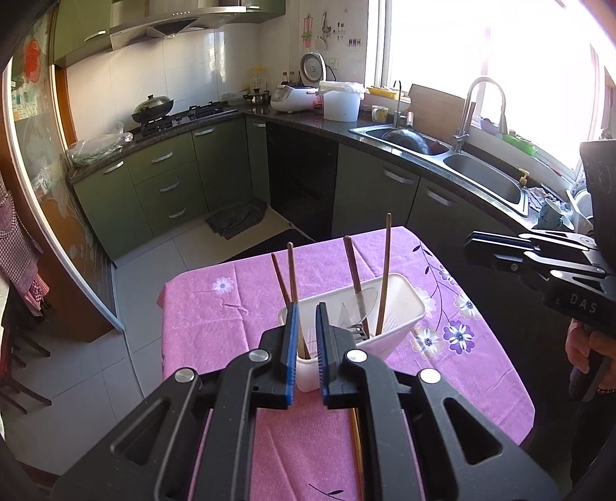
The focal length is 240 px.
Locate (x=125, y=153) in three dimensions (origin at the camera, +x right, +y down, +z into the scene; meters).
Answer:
(-1.088, -0.594, 1.031)

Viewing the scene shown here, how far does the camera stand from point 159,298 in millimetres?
481

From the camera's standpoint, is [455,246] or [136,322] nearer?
[455,246]

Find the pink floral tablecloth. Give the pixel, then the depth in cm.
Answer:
(216, 320), 38.2 cm

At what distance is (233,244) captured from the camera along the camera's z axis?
63.13 inches

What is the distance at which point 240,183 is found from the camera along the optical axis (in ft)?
5.79

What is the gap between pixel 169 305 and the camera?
395mm

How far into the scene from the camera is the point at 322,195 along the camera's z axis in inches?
48.24

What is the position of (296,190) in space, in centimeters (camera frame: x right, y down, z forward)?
(-5.8, -37.0, 139.6)

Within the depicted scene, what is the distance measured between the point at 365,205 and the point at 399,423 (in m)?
1.03

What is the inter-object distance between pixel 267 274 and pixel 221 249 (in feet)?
4.00

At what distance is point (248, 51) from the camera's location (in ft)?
5.00

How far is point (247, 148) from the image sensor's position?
63.49 inches

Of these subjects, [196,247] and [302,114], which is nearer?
[302,114]

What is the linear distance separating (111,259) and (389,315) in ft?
6.10

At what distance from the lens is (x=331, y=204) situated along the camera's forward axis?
3.944ft

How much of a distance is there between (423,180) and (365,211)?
344mm

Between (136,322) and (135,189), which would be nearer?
(136,322)
